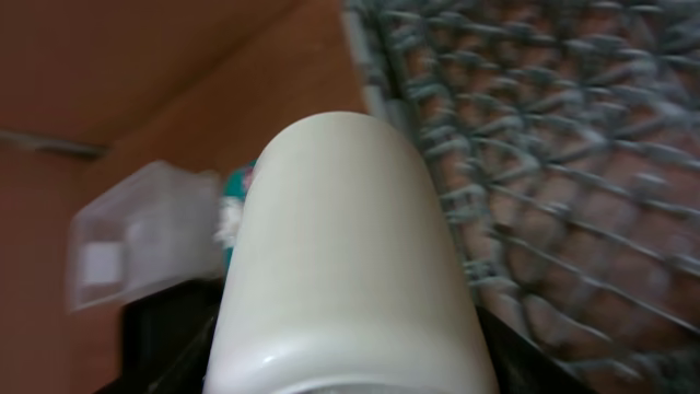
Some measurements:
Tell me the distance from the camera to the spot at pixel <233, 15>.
579mm.
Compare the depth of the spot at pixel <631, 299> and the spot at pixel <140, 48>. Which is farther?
The spot at pixel <140, 48>.
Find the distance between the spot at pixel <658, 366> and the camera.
259mm.
